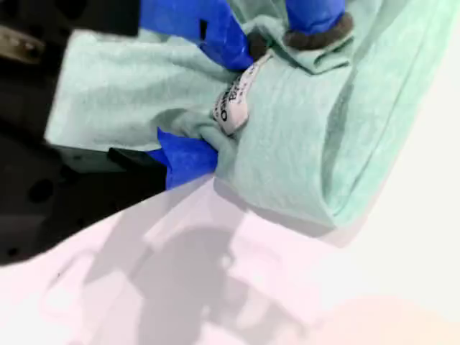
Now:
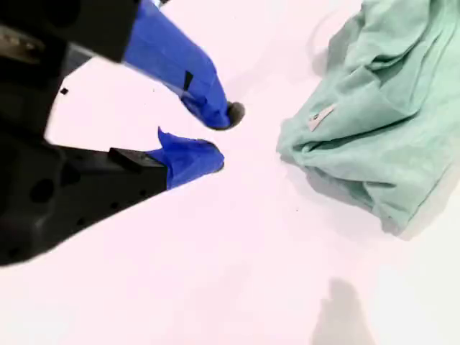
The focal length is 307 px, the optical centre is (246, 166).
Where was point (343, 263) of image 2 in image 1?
out of view
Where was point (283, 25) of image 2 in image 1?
out of view
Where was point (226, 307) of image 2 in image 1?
out of view
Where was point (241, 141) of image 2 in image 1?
out of view
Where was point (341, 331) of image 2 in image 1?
out of view
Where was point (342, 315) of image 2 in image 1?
out of view
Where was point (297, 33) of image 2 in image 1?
out of view
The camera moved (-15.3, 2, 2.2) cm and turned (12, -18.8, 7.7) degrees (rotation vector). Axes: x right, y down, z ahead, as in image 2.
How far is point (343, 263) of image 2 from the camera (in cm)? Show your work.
Same point in image 1: out of view, so can't triangulate
Estimated depth ≈ 18.6 cm
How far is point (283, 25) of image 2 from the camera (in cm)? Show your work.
Same point in image 1: out of view, so can't triangulate
Estimated depth ≈ 36.0 cm
